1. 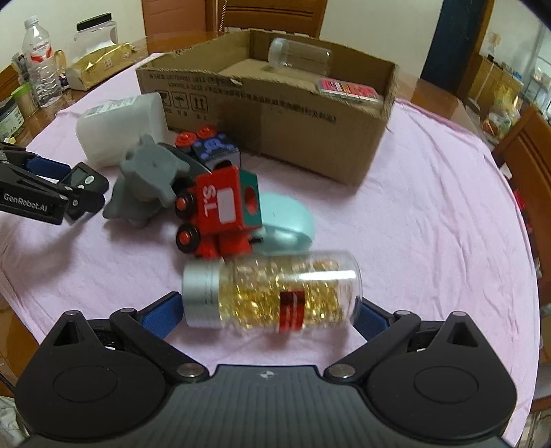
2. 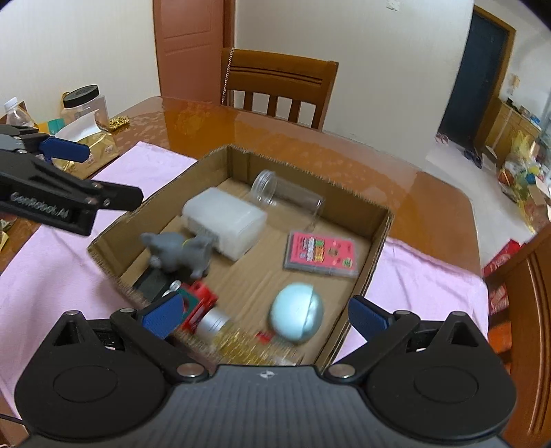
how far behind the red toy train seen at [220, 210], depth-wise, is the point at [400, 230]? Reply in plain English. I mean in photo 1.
0.057 m more distance.

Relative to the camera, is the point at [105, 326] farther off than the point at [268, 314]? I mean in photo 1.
no

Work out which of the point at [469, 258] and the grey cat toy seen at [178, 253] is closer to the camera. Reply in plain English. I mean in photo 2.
The grey cat toy seen at [178, 253] is closer to the camera.

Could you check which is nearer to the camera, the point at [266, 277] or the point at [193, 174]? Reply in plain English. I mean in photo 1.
The point at [266, 277] is the nearer one.

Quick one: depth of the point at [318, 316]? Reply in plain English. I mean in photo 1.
It's 0.126 m away.

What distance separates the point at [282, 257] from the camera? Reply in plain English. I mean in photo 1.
0.136 m.

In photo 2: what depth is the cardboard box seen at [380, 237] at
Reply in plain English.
Close to 0.264 m.

